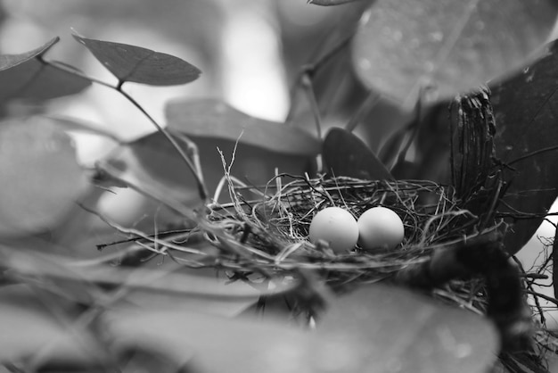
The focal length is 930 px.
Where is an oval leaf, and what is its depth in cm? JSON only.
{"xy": [237, 128], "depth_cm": 48.7}
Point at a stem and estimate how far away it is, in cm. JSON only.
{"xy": [151, 120], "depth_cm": 44.2}
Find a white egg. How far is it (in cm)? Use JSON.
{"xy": [334, 228], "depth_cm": 39.8}
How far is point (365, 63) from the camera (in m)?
0.309
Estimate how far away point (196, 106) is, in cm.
50.9
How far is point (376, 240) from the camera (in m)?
0.409
